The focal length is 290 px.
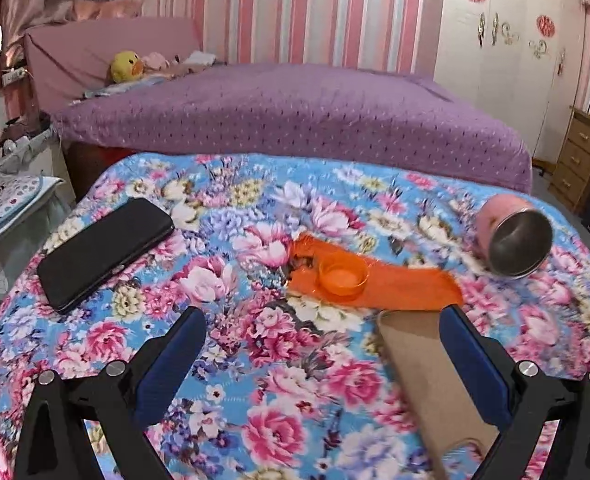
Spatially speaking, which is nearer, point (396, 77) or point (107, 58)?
point (107, 58)

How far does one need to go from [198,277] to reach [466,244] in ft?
0.866

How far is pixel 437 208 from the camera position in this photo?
0.304m

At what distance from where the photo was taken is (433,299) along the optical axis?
20.0 centimetres

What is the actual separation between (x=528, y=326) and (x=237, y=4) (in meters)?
3.095

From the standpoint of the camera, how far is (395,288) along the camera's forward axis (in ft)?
0.716

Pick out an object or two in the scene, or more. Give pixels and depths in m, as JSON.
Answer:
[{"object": "small orange cap", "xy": [342, 276], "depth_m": 0.233}, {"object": "black phone", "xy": [106, 254], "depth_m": 0.224}, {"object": "orange wrapper", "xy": [395, 282], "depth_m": 0.225}, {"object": "pink mug", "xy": [513, 242], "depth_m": 0.237}]

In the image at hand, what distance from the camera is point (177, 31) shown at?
193.2cm

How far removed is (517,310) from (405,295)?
0.374 ft

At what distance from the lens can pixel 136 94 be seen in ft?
3.450

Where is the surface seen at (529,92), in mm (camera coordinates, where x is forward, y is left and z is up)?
(1593, -1986, 1260)

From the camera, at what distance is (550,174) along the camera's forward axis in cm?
184.9

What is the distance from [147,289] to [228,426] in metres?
0.130

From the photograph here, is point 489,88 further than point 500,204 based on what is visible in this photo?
Yes

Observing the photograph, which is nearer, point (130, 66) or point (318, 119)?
point (318, 119)

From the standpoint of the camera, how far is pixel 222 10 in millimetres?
2091

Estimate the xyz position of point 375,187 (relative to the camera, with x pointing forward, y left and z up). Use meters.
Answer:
(0.324, -0.095, 0.062)

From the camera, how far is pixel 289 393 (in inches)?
6.21
